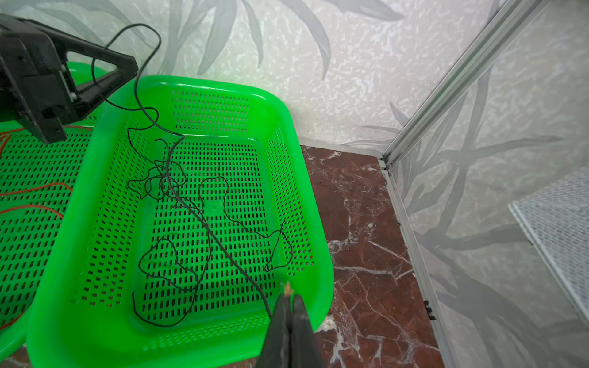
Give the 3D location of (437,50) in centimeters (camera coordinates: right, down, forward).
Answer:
(26.8, -22.4, 36.8)

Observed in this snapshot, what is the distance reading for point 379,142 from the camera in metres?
0.534

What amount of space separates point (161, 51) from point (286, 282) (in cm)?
41.7

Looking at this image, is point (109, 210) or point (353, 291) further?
point (353, 291)

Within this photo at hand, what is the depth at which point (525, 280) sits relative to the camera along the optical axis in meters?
0.284

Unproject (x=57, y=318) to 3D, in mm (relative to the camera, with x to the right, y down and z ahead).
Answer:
(-182, 98, 163)

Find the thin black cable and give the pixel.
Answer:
(204, 219)

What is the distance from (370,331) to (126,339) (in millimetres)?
305

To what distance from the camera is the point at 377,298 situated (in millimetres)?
330

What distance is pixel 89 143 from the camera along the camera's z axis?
9.60 inches

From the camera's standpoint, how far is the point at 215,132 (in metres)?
0.415

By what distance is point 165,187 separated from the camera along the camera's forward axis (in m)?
0.336

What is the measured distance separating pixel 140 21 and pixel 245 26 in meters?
0.166

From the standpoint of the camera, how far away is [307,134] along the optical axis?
1.682 ft

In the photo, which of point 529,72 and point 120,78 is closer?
point 120,78

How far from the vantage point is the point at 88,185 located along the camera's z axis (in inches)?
8.57

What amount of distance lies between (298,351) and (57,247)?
0.785ft

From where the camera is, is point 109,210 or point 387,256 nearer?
point 109,210
